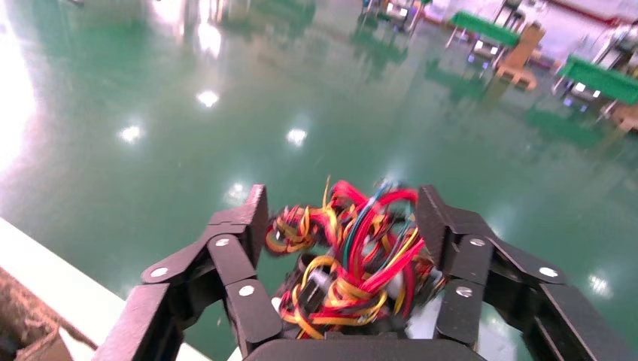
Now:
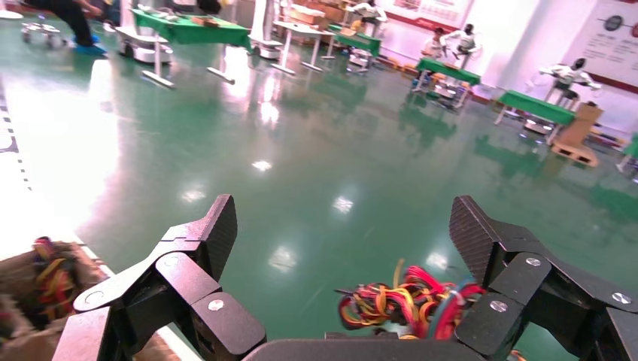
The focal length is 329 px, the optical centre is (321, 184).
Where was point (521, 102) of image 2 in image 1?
[470, 24]
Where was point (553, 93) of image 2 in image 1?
[501, 14]
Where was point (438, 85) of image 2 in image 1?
[389, 4]
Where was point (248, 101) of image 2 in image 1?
[182, 23]
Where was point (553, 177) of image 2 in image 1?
[496, 101]
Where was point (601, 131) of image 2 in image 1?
[542, 53]
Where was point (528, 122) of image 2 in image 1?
[476, 46]
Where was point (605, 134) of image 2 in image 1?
[545, 57]
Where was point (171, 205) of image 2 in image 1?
[101, 144]
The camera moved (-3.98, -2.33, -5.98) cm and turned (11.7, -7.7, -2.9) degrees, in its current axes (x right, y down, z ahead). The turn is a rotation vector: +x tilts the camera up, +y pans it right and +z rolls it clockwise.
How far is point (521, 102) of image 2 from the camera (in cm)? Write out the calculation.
Match in image 1: (470, 24)
Lens distortion: small
Without the rotation = (470, 24) rotated by (-11.7, 7.7, 2.9) degrees = (520, 101)
Disparity in x = 520 - 521 = -1 px, too small to triangulate
Depth by eye ≈ 600.7 cm
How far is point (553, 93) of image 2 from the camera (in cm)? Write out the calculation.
Match in image 1: (501, 14)
Lens distortion: small
Without the rotation = (501, 14) rotated by (-11.7, 7.7, 2.9) degrees = (553, 92)
Disparity in y = 92 - 93 = -1 px, too small to triangulate
Depth by eye ≈ 644.5 cm
